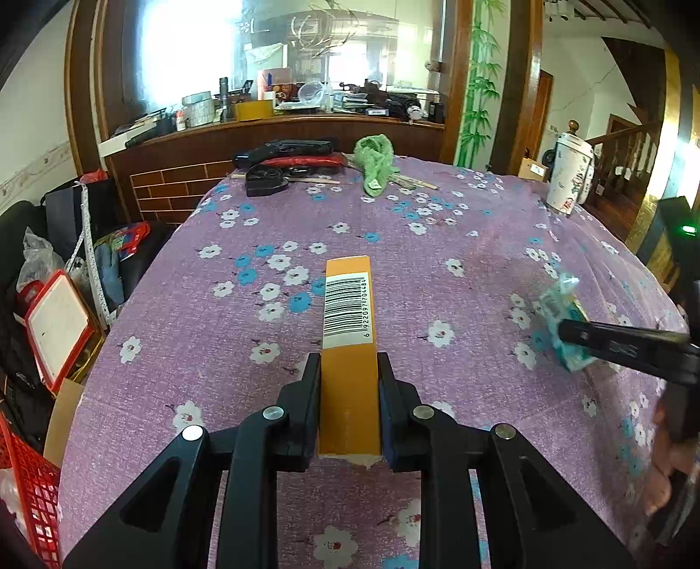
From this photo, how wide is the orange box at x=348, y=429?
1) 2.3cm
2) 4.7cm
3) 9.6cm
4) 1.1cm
1
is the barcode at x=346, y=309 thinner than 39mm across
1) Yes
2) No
1
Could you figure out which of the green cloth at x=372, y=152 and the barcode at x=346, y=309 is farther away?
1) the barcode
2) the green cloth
2
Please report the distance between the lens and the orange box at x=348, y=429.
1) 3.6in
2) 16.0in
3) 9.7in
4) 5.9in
1
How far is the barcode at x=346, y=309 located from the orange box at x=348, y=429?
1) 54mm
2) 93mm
1
